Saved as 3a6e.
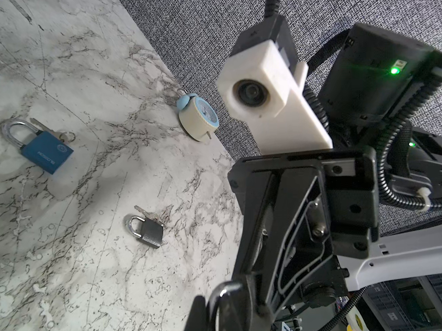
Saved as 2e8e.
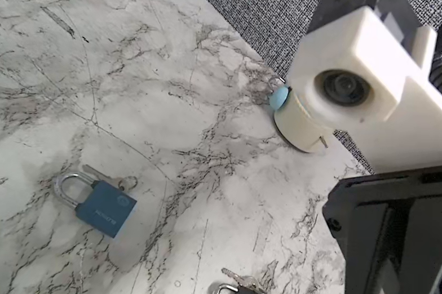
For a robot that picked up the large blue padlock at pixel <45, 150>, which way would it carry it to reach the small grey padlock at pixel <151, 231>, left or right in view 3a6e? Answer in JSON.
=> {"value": "right"}
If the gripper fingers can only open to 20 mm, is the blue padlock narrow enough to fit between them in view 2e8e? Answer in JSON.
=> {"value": false}
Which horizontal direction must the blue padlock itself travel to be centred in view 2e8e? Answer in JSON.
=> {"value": "right"}
